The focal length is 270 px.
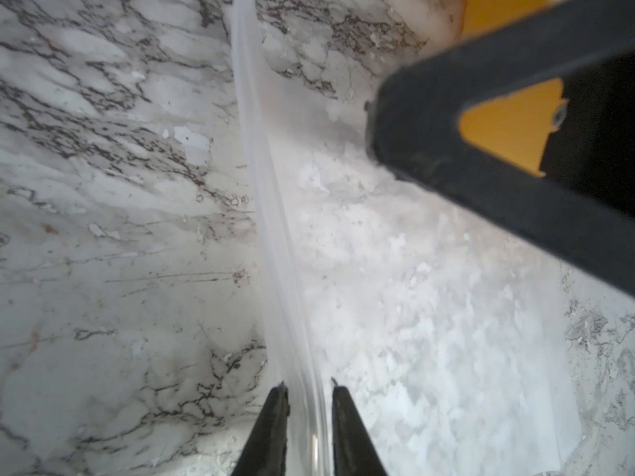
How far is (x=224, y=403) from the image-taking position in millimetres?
113

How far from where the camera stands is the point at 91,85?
10.2 centimetres

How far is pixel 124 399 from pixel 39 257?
56mm

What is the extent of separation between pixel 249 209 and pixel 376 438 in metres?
0.136

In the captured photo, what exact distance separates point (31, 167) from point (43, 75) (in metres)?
0.033

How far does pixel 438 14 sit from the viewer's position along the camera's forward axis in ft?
0.727

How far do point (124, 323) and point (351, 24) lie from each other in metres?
0.196

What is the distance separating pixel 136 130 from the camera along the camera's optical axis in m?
0.108

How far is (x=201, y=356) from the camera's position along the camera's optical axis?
0.111m

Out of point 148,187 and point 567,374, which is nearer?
point 148,187

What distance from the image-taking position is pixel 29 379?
0.085 m

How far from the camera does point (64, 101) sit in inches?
3.83

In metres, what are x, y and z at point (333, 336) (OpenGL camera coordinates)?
(0.008, -0.049, -0.144)

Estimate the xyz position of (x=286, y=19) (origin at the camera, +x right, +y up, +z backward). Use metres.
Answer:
(-0.018, 0.112, -0.150)

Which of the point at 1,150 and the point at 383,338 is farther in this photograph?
the point at 383,338

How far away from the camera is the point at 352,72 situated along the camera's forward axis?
17.0 cm

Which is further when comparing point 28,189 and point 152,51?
point 152,51

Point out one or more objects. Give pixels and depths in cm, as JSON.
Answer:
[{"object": "frosted zip-top bag", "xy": [375, 289], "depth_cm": 16.1}]
